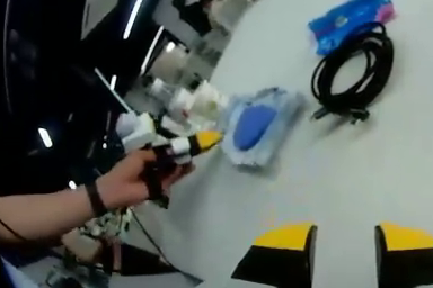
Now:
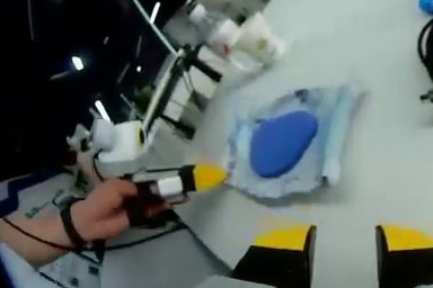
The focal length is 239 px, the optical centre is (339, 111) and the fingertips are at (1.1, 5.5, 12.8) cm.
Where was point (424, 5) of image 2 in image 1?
[321, 50]
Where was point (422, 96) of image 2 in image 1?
[311, 116]
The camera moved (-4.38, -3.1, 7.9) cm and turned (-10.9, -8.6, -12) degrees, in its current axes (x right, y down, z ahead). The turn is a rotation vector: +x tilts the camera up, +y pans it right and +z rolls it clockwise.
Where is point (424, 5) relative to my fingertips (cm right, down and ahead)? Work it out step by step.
In image 1: (321, 50)
Lens distortion: too large to triangulate
Depth by eye ≈ 22.0 cm
Right of the camera ≈ 8.9 cm
Down from the camera ≈ -11.1 cm
From the fingertips = (right, down, depth) - fingertips = (8.9, -11.1, 22.0) - (1.1, 5.5, 12.8) = (7.8, -16.6, 9.2) cm
Would closing now pinch that exact spot? no
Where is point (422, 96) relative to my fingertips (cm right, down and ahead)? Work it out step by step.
In image 1: (311, 116)
Lens distortion: small
With the camera's turn undone = (311, 116) rotated by (10.9, 8.6, 12) degrees = (351, 68)
Parallax in x = 351 - 422 = -71 px
Pixels from centre = 351 - 339 = 12 px
Depth = (focal length * move right - pixels from centre * move ahead) / parallax = (239 * (-4.38) - 12 * 7.9) / (-71) = (-1046.82 - 94.8) / (-71) = -1141.62 / (-71) = 16.1 cm
Right of the camera ≈ 5.8 cm
Down from the camera ≈ -1.1 cm
From the fingertips = (right, down, depth) - fingertips = (5.8, -1.1, 16.1) - (1.1, 5.5, 12.8) = (4.7, -6.6, 3.3) cm
Would closing now pinch that exact spot? no
